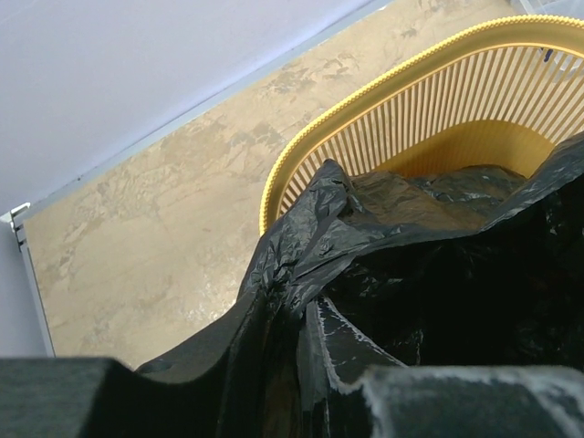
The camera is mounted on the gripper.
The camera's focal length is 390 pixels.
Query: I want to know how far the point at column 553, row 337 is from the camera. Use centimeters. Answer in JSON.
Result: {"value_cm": 24.7}
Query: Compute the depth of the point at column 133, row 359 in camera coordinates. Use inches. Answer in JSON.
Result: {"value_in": 21.6}
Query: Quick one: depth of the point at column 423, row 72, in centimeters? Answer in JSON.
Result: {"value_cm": 25.7}
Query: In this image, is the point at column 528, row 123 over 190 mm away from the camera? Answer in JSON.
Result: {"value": true}
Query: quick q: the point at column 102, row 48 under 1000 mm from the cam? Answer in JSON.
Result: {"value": true}
